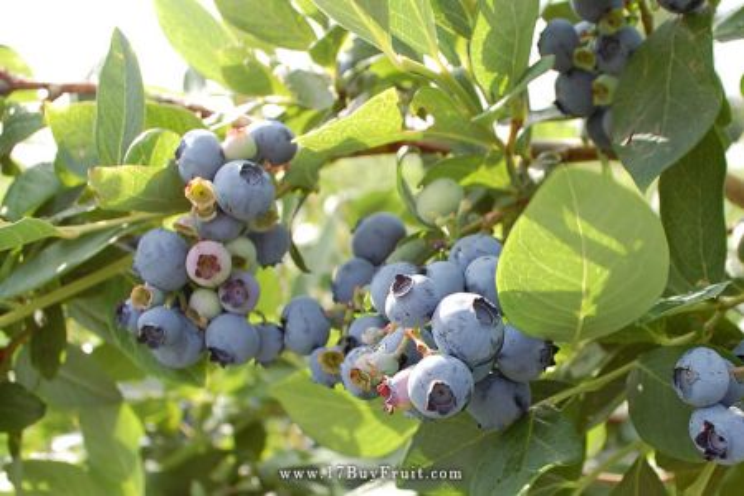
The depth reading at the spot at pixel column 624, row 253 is 12.5 inches.
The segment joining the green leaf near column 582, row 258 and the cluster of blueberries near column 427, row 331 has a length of 1.8 inches.
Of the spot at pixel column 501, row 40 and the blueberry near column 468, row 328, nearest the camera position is the blueberry near column 468, row 328.
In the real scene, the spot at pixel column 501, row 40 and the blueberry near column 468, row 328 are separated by 3.7 inches, point to point.
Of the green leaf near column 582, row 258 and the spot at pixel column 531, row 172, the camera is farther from the spot at pixel column 531, row 172.
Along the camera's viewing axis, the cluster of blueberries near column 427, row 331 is 13.9 inches out.
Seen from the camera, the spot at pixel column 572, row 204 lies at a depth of 12.2 inches.
